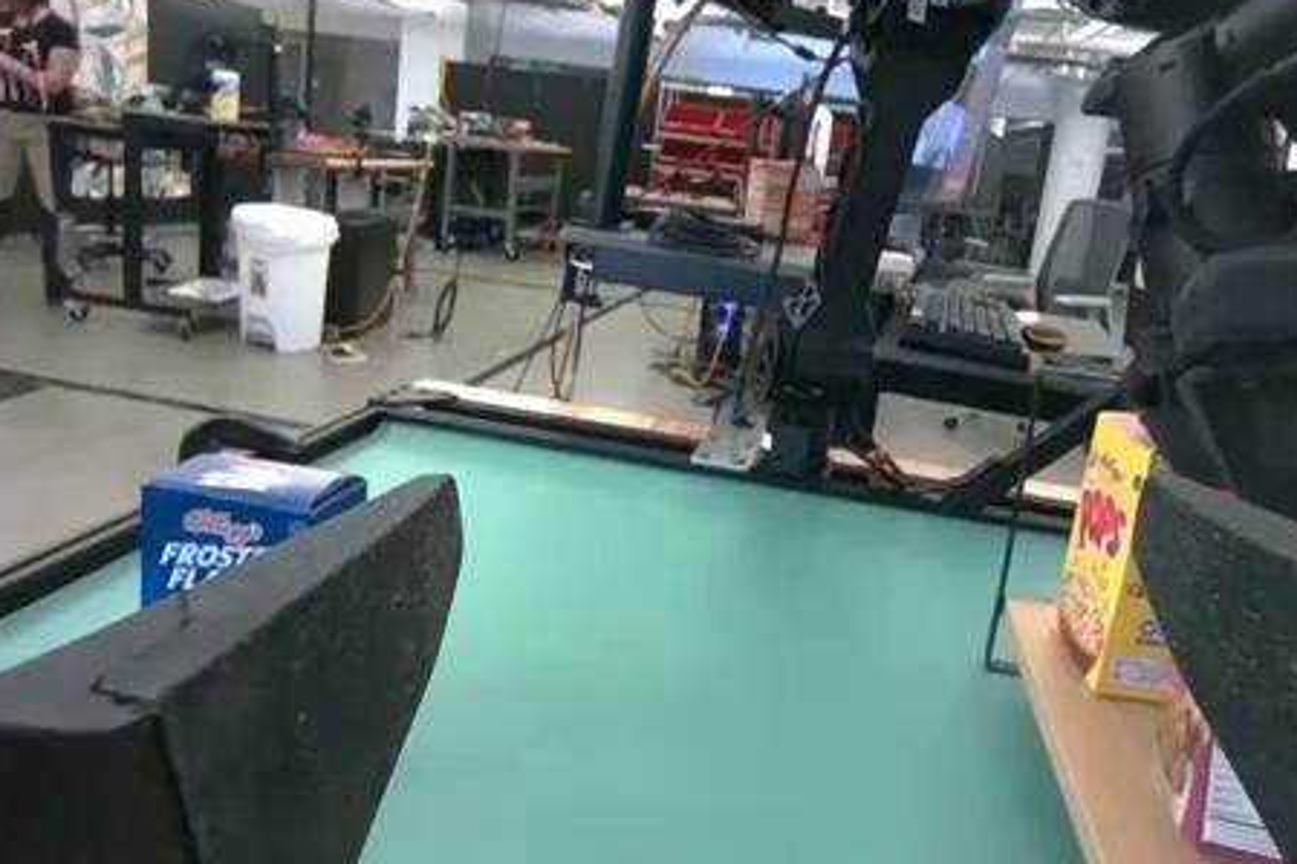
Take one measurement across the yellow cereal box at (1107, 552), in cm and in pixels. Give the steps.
True span: about 13.4 cm
Edge pixels: (1098, 417), (1117, 694)
Apparent span = sqrt((1117 - 1098)^2 + (694 - 417)^2) = 278 px
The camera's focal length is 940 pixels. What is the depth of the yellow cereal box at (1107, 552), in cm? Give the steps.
Distance = focal length * true span / apparent span = 940 * 13.4 / 278 = 45.3 cm
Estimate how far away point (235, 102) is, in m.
4.849
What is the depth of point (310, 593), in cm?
7.5
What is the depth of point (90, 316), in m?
4.714
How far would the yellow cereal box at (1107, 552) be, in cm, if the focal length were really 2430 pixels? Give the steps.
Distance = focal length * true span / apparent span = 2430 * 13.4 / 278 = 117.1 cm
